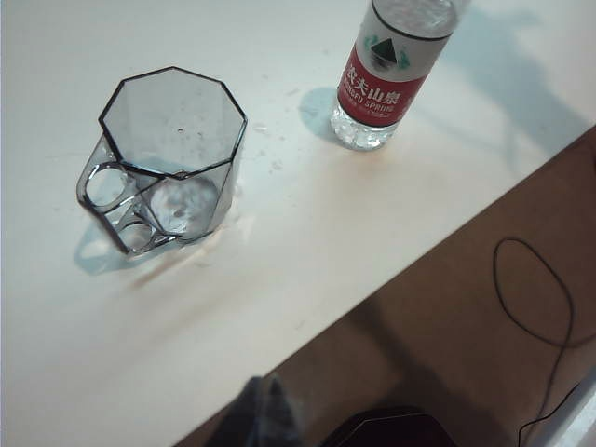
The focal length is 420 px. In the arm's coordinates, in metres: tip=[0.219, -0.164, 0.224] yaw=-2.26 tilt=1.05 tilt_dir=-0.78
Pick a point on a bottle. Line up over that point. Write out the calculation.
Bottle: pixel (404, 34)
Spot straight below the gripper: below the picture
Offset right in the picture ≈ 0.084 m
Offset up in the picture ≈ 0.241 m
Picture right, in the arm's axes = (cos(yaw), sin(yaw)) = (cos(-2.26), sin(-2.26)) = (-0.636, -0.772)
Picture up, in the arm's axes = (-sin(yaw), cos(yaw)) = (0.772, -0.636)
Move = offset right · picture right + offset up · picture up = 0.084 · (-0.636, -0.772) + 0.241 · (0.772, -0.636) = (0.133, -0.218) m
New position = tip + move = (0.219, -0.164) + (0.133, -0.218) = (0.352, -0.382) m
Length of the move = √(0.133² + (-0.218)²) = 0.255 m
Already lined up (within 0.02 m)? 0.255 ≥ 0.02, so no
